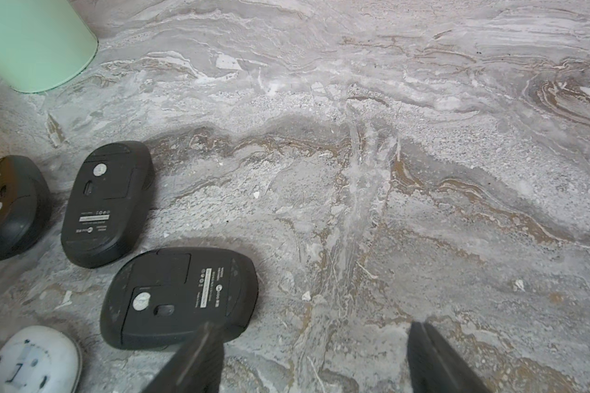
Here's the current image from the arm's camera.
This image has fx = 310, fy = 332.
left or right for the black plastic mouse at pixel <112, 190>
Left
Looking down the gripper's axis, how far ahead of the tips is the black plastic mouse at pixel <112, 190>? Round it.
0.15 meters
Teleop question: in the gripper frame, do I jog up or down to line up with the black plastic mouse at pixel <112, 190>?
Down
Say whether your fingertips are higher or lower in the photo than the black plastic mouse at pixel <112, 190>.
Lower
